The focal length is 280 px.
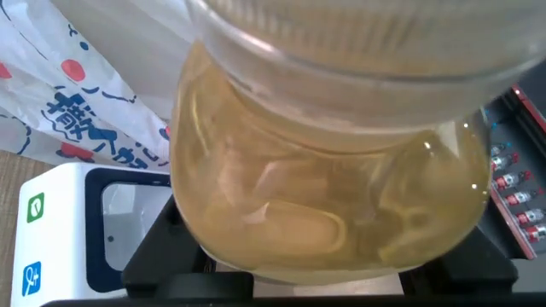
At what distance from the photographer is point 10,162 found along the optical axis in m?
0.201

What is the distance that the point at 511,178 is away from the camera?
1.548 m

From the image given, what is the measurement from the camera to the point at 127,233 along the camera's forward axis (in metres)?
0.195

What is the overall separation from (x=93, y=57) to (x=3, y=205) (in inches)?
4.66

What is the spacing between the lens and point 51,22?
0.549ft

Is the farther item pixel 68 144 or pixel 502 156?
pixel 502 156

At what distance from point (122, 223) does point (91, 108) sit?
0.291 ft

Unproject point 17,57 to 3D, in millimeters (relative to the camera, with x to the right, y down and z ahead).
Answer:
(-166, -61, 179)

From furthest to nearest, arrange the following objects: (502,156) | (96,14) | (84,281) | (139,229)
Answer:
(502,156) → (96,14) → (139,229) → (84,281)

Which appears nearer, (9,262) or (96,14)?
(9,262)

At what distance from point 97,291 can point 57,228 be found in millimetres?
47

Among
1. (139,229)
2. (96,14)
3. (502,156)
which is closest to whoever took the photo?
(139,229)

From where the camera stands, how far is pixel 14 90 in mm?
189

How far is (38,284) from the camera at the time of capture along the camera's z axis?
0.522 feet

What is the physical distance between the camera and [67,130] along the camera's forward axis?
8.41 inches

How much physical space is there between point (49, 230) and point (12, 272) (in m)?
0.039

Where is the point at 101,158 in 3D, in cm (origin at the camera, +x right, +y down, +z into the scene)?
(-14.6, 0.6, 23.7)

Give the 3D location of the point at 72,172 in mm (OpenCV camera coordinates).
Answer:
(-133, 14, 183)

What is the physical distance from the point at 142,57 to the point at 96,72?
166mm

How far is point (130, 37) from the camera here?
1.049 ft

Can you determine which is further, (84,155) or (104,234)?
(84,155)

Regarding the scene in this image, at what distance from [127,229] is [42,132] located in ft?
0.332

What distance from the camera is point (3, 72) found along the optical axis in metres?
0.185
